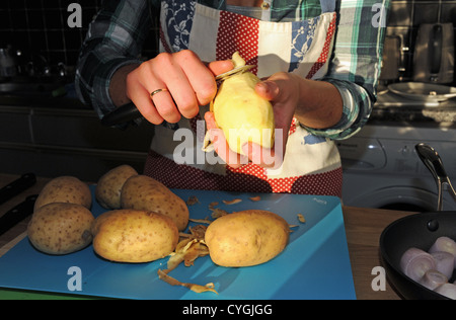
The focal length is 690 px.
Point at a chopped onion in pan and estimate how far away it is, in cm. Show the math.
Location: (416, 263)
Edges: (400, 264), (435, 261)
Size in the image = √((435 - 400)² + (264 - 261)²) = 35 px
True size ≈ 3.8 cm
Distance from the camera = focal length × true size / size in the image = 690 × 3.8 / 35 = 74.9 cm
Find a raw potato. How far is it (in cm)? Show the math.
Location: (243, 110)
Edges: (233, 55), (253, 142)
Size in the image = √((253 - 233)² + (142 - 55)²) = 89 px
True size ≈ 10.0 cm
Distance from the camera = focal length × true size / size in the image = 690 × 10.0 / 89 = 77.5 cm
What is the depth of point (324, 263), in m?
0.819
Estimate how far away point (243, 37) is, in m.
1.019
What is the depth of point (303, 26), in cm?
102.0
